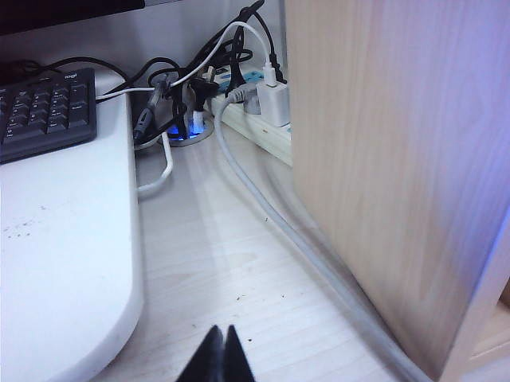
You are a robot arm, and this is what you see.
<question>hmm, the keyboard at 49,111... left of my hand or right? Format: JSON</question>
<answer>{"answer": "left"}</answer>
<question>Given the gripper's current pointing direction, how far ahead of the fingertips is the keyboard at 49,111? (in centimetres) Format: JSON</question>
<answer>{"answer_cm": 28.5}</answer>
